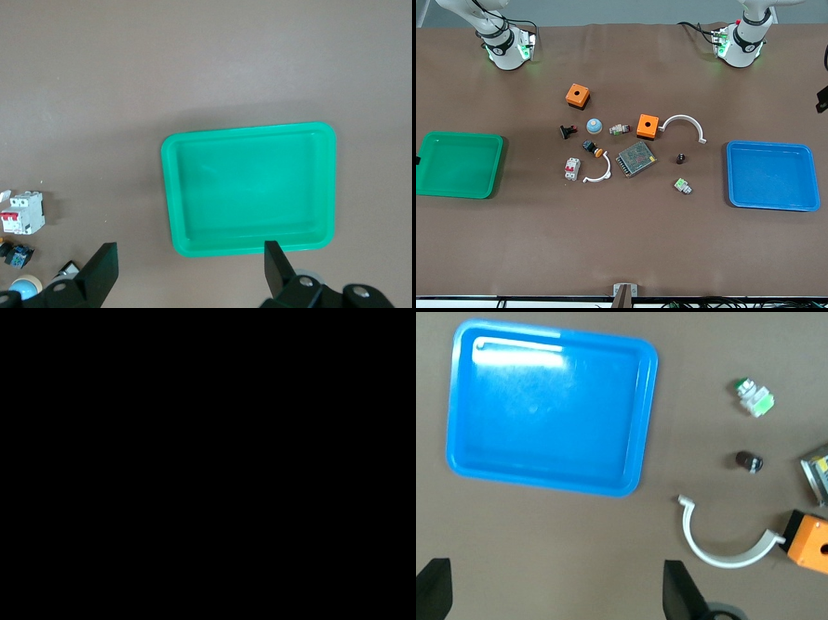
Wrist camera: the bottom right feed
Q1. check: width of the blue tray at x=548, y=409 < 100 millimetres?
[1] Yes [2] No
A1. [2]

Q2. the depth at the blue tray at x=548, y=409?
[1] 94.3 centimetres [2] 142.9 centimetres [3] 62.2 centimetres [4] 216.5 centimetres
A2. [3]

